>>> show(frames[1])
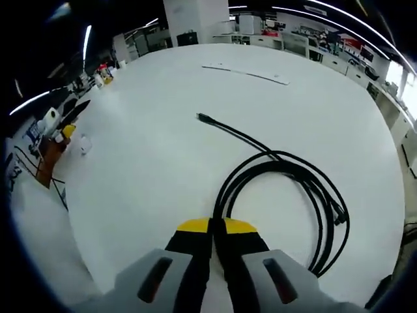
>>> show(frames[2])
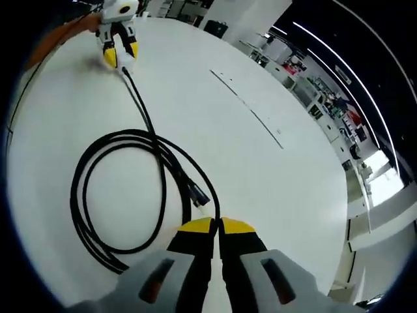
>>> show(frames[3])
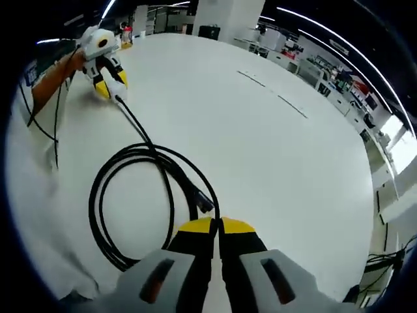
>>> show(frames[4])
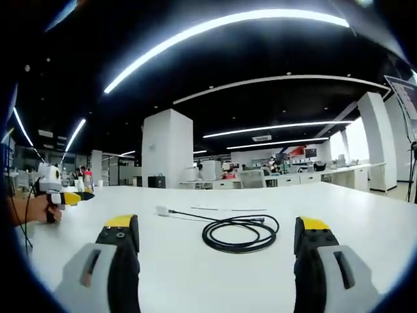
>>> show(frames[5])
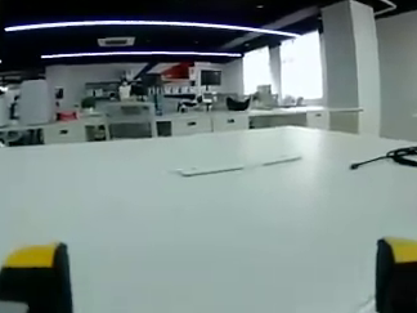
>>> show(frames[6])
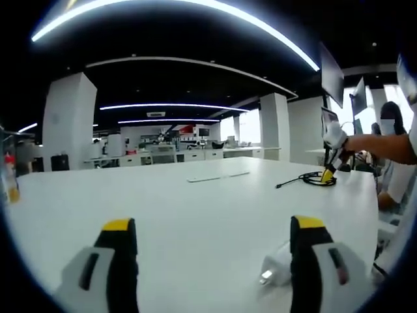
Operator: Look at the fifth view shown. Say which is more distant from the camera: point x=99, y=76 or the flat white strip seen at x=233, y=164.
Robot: point x=99, y=76
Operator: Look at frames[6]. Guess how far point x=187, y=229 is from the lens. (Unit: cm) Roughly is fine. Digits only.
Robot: 22
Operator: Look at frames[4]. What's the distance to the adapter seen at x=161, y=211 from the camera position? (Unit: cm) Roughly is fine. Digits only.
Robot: 42
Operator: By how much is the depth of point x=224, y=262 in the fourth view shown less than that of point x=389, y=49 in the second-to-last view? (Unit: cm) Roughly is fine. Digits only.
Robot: 440
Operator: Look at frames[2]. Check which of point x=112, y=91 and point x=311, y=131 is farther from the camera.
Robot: point x=311, y=131
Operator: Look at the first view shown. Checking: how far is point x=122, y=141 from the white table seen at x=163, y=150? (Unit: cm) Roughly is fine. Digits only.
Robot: 11
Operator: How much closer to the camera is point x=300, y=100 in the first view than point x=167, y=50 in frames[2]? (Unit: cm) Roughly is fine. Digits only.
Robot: 8
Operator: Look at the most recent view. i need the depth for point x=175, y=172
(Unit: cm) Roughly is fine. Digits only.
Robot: 72
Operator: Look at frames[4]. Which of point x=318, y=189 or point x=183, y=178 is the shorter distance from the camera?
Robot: point x=318, y=189
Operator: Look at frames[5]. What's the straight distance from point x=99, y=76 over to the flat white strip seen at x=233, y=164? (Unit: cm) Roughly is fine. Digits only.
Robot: 575
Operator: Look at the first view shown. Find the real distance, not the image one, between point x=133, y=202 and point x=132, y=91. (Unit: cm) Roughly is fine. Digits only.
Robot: 43
